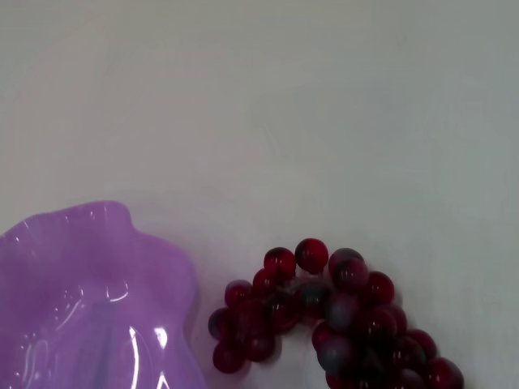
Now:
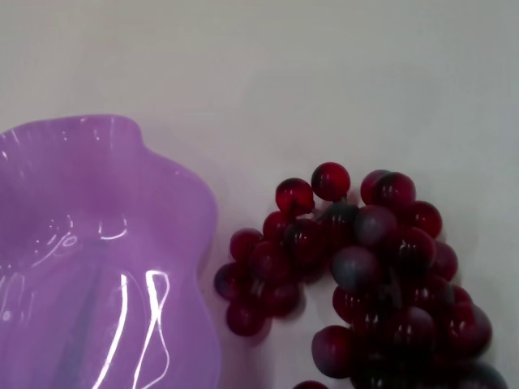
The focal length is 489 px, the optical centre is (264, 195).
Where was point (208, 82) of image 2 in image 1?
[183, 154]
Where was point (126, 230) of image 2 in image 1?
[127, 293]
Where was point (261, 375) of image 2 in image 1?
out of view
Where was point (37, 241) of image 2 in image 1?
[56, 309]
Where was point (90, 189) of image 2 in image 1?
[94, 262]
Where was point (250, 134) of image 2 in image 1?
[222, 198]
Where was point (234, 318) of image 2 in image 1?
[220, 361]
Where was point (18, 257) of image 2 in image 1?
[40, 325]
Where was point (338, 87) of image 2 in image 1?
[289, 152]
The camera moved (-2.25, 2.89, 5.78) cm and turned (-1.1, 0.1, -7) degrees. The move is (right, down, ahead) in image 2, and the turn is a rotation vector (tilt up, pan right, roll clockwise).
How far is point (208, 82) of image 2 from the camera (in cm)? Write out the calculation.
Same point in image 1: (183, 154)
Lens distortion: small
Without the rotation = (183, 154) rotated by (1.1, -0.1, 7) degrees = (188, 135)
Shift in y = 135 − 82 = 53 px
Pixels from centre = 135 − 195 = -60 px
Depth = (focal length × move down − pixels from centre × move ahead) / shift = (489 × 2.89 − (-60) × 5.78) / 53 = (1413.21 − (-346.8)) / 53 = 1760.01 / 53 = 33.2 cm
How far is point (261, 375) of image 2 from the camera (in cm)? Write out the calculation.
Same point in image 1: out of view, so can't triangulate
Depth ≈ 22.4 cm
